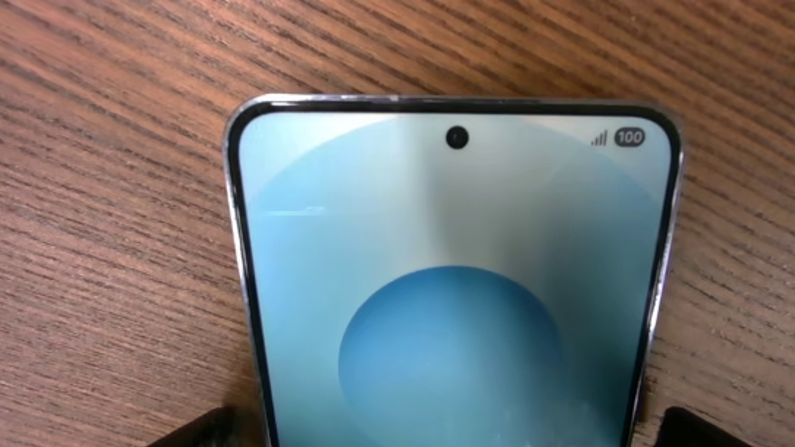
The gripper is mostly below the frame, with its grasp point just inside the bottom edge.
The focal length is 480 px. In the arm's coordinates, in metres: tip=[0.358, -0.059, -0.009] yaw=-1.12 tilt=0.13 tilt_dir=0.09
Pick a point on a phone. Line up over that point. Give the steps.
Phone: pixel (453, 222)
Spot straight below the gripper: (446, 433)
Offset right in the picture ≈ 0.001 m
Offset up in the picture ≈ 0.044 m
Picture right, in the arm's axes = (cos(yaw), sin(yaw)) = (cos(-1.12), sin(-1.12)) = (0.436, -0.900)
Picture up, in the arm's axes = (-sin(yaw), cos(yaw)) = (0.900, 0.436)
Move = offset right × picture right + offset up × picture up = 0.001 × (0.436, -0.900) + 0.044 × (0.900, 0.436) = (0.040, 0.018) m
Target = tip + move = (0.358, -0.059) + (0.040, 0.018) = (0.398, -0.041) m
Distance to move = √(0.040² + 0.018²) = 0.044 m
Lined up to begin with (within 0.02 m)? 0.044 ≥ 0.02, so no
